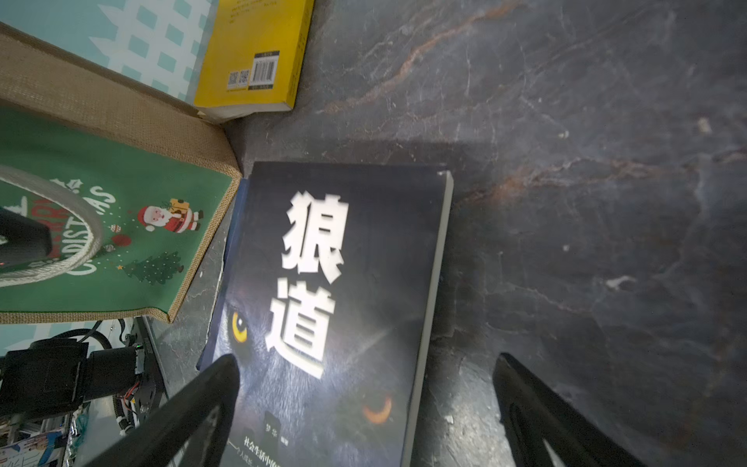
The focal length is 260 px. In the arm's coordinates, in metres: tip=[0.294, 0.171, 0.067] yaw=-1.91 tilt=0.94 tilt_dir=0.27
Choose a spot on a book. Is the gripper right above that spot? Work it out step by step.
Book: pixel (323, 316)
Going straight down, the gripper lands at: (405, 362)
Error right in the picture: about -0.048 m
Error up in the picture: about 0.016 m
Picture right, in the arm's axes = (cos(yaw), sin(yaw)) = (cos(-1.91), sin(-1.91)) = (-0.333, -0.943)
Picture up, in the arm's axes = (-sin(yaw), cos(yaw)) = (0.943, -0.333)
Move = error right * picture right + error up * picture up = -0.048 * (-0.333, -0.943) + 0.016 * (0.943, -0.333) = (0.031, 0.040) m
Target = tip + move = (0.294, 0.171) + (0.031, 0.040) = (0.325, 0.211) m
Length of the move = sqrt(0.031^2 + 0.040^2) = 0.051 m
Lined up (within 0.02 m)? 0.051 >= 0.02, so no
